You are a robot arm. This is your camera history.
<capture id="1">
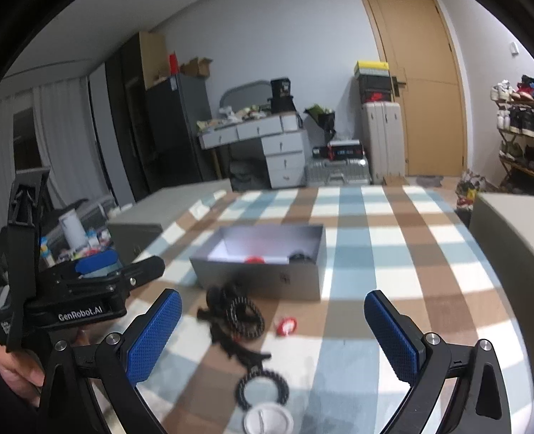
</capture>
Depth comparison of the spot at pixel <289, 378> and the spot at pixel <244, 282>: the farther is the spot at pixel <244, 282>.
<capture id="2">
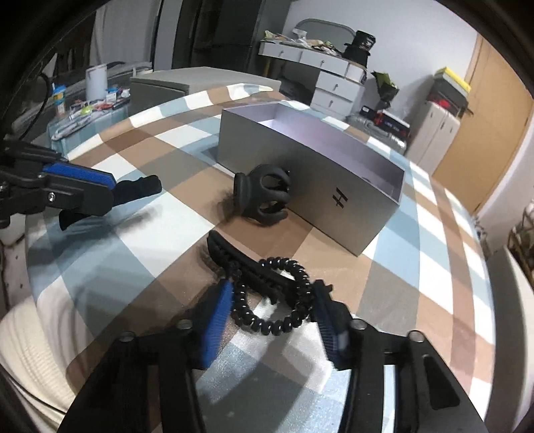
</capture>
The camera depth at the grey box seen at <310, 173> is 15.6 centimeters.
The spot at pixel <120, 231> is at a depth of 13.2 centimeters.
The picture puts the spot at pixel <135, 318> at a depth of 9.7 centimeters.
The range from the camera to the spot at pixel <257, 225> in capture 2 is 16.8 centimeters.
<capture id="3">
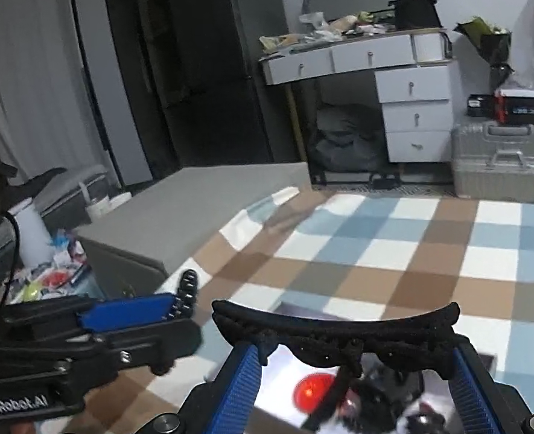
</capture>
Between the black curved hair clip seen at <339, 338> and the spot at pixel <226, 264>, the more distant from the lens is the spot at pixel <226, 264>.
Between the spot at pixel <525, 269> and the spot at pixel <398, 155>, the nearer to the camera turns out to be the spot at pixel <525, 269>.
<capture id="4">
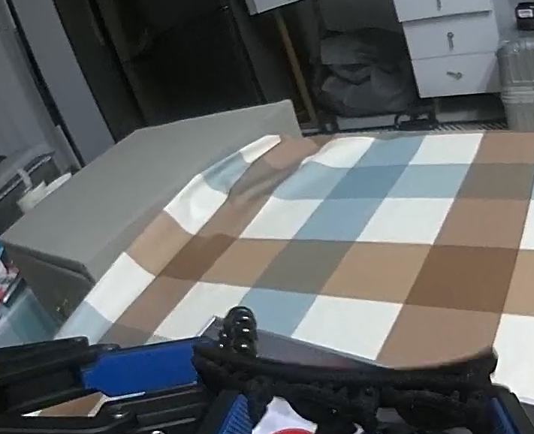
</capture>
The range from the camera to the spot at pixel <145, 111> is 255.9 centimeters.
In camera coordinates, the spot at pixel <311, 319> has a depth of 29.6 centimeters.
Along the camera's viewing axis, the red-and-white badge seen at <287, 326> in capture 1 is 21.6 centimeters out.
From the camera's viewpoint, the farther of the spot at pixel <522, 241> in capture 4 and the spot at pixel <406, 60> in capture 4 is the spot at pixel <406, 60> in capture 4.
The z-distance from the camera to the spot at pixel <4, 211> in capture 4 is 147.5 centimeters.
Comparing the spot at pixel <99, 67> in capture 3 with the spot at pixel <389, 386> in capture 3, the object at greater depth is the spot at pixel <99, 67> in capture 3.
